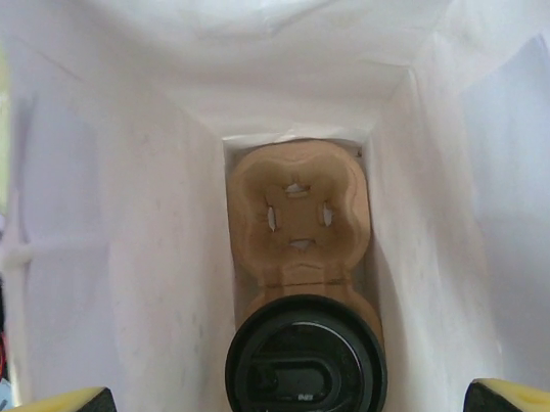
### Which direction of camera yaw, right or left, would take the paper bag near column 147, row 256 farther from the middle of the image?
Right

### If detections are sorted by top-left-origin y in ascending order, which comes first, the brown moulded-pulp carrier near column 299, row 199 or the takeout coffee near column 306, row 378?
The brown moulded-pulp carrier

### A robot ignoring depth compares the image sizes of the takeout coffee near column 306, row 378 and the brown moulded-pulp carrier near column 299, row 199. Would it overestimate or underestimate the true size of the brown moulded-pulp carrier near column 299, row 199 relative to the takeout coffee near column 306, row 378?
Underestimate

